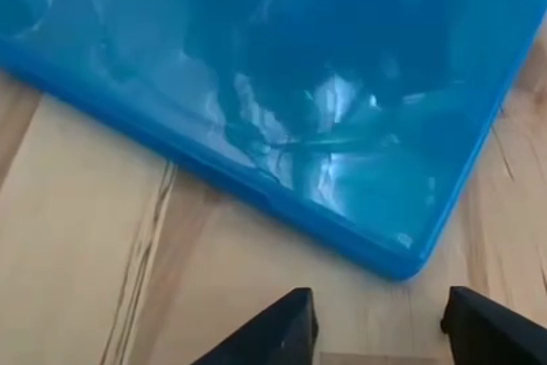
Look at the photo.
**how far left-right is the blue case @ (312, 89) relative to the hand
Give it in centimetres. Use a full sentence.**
The side-to-side move that centers the gripper on the blue case is 1.8 cm to the left.

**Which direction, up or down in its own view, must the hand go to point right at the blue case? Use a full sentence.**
To point right at the blue case, the image-frame shift for the gripper is up.

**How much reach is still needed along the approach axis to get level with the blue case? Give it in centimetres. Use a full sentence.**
The blue case lies ahead of the gripper tips, along the gripper axis, by 3.9 cm.

